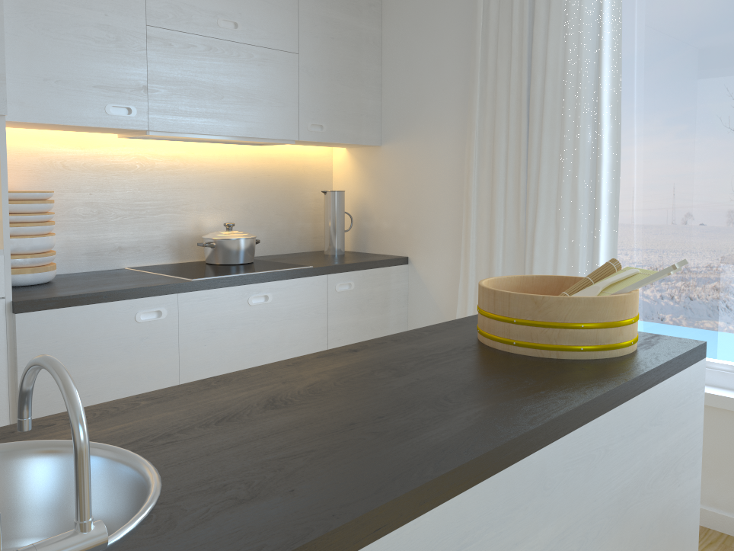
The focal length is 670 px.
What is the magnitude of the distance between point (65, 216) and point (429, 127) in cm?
180

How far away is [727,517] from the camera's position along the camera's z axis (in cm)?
265

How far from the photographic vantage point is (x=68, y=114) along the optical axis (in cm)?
244

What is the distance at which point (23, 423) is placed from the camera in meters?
0.69

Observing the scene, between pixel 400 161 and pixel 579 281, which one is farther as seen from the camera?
pixel 400 161

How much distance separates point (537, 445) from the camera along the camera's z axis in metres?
1.08

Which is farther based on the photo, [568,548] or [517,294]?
[517,294]

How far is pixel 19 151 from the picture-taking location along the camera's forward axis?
2695 mm

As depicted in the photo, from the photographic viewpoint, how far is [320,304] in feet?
10.5

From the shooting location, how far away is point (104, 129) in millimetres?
2617

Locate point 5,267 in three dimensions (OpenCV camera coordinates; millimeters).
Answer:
(-1174, -25, 2176)

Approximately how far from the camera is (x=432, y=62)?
3.40 meters

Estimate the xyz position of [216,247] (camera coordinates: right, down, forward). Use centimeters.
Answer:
(-71, -13, 317)

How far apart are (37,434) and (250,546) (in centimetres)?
49

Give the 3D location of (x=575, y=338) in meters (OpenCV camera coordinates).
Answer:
(0.45, 0.14, 1.49)

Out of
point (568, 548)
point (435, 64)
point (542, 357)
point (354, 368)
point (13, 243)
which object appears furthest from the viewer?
point (435, 64)

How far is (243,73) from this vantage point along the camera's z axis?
298 centimetres

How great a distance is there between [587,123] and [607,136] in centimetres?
10

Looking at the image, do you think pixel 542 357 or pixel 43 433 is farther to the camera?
pixel 542 357

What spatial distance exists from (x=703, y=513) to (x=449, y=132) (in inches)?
78.4

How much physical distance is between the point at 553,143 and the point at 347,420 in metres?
2.14

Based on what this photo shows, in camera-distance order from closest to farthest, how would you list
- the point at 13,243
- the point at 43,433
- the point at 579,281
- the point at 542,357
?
the point at 43,433 < the point at 542,357 < the point at 579,281 < the point at 13,243

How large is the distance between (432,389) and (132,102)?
193cm
